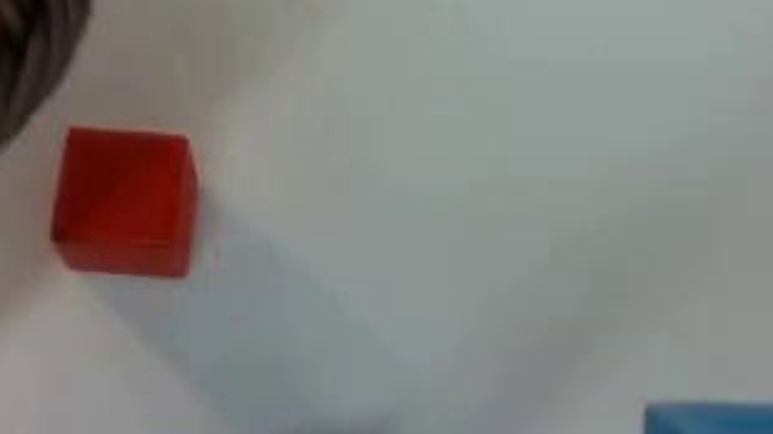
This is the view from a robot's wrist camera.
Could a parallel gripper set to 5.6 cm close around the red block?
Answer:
yes
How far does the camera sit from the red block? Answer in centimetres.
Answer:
36.5 cm
